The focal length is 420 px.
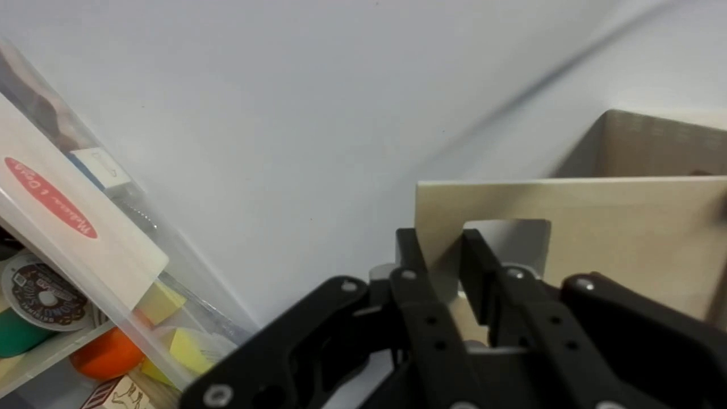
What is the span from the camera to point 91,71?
0.265 m

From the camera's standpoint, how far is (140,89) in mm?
268

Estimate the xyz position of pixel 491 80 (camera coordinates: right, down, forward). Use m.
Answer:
(0.078, -0.079, 0.260)

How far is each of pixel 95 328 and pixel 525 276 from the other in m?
0.215

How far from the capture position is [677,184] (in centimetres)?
15.5

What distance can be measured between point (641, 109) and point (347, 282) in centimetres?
24.3

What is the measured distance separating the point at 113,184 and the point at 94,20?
101 mm

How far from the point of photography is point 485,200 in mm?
158

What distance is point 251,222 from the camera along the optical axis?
0.296 m

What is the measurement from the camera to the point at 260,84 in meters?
0.265

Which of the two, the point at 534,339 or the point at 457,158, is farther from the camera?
the point at 457,158

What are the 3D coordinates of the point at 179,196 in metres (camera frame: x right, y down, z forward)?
(-0.131, -0.007, 0.291)

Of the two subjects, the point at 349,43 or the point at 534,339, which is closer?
the point at 534,339

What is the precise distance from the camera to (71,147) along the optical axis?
254 millimetres

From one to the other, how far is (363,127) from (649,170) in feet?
0.543

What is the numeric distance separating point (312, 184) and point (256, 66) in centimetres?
8.3

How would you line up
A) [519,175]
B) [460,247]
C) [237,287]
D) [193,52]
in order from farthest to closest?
1. [237,287]
2. [519,175]
3. [193,52]
4. [460,247]

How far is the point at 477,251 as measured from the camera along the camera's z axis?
0.147m

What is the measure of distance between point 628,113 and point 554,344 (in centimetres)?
21.3

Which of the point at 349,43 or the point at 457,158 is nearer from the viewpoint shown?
the point at 349,43

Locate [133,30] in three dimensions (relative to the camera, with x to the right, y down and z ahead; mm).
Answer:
(-144, -109, 257)

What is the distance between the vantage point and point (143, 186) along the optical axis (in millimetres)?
289

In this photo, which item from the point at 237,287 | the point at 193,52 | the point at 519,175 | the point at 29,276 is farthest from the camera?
the point at 237,287
